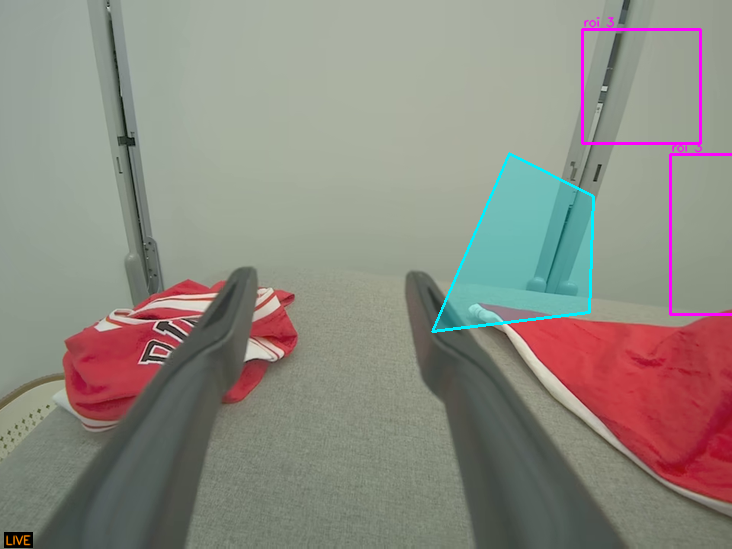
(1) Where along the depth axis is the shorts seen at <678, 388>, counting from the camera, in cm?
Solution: 30.0
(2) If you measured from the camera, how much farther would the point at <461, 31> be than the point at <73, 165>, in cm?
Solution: 10.9
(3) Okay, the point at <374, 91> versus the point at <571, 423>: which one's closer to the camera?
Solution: point at <571, 423>
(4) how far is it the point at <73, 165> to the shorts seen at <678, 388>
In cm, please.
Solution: 86.2
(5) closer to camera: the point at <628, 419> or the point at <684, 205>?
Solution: point at <628, 419>
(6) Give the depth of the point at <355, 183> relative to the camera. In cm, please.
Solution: 83.8
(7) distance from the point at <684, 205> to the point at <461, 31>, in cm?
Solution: 57.1
